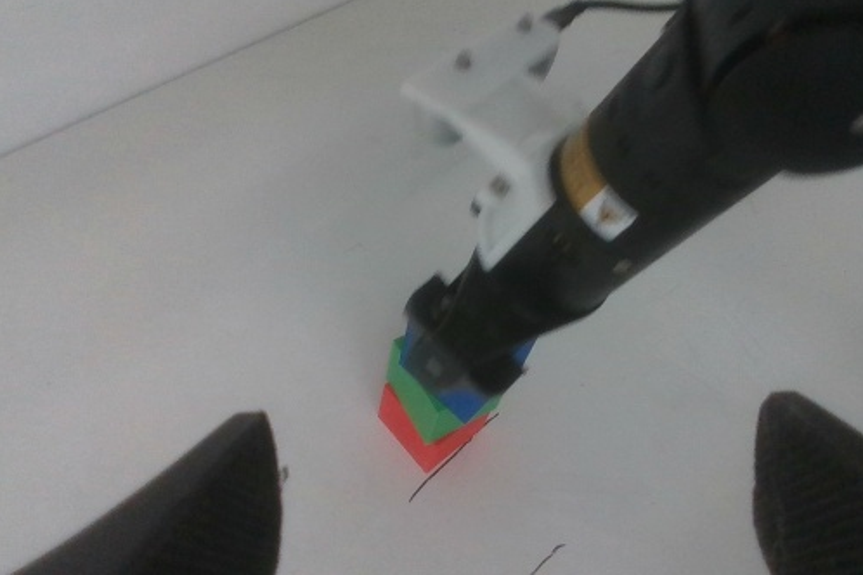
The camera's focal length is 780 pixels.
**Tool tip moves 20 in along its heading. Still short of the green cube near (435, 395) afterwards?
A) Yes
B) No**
B

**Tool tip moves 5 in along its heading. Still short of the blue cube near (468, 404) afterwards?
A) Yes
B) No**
A

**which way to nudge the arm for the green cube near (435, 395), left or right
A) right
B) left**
B

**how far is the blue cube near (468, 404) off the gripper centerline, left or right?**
left by 1.9 cm

